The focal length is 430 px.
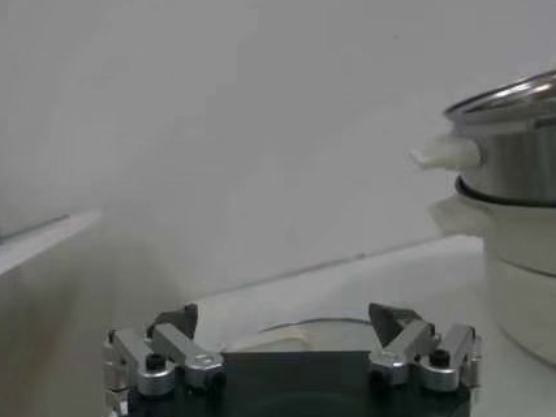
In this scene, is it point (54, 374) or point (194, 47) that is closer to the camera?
point (194, 47)

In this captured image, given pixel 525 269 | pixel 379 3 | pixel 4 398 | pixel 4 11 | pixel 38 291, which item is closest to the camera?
pixel 525 269

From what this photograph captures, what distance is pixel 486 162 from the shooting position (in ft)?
1.128

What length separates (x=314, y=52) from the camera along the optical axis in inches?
26.29

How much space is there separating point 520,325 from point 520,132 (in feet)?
0.558

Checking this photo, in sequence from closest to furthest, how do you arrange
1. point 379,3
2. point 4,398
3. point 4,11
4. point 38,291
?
1. point 379,3
2. point 4,11
3. point 38,291
4. point 4,398

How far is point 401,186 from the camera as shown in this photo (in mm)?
701

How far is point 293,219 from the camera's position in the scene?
72.9 cm

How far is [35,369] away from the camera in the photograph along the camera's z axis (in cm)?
85.5

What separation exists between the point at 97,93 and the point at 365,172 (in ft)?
1.538

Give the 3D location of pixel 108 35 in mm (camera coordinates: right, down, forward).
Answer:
(-279, -283, 691)

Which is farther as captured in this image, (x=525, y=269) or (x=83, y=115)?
(x=83, y=115)

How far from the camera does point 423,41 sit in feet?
2.134

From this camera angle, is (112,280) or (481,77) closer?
(481,77)

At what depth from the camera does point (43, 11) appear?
0.692 m

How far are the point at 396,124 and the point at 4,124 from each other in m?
0.678

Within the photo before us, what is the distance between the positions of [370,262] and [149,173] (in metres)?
0.402

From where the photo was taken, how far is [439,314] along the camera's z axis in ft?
1.602

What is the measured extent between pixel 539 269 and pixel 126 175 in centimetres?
62.8

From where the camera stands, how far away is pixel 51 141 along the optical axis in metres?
0.739

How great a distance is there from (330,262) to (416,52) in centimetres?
35.9

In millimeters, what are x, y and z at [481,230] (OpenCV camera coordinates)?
(171, 18, 365)

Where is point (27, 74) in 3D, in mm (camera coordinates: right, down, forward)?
(-432, -230, 718)
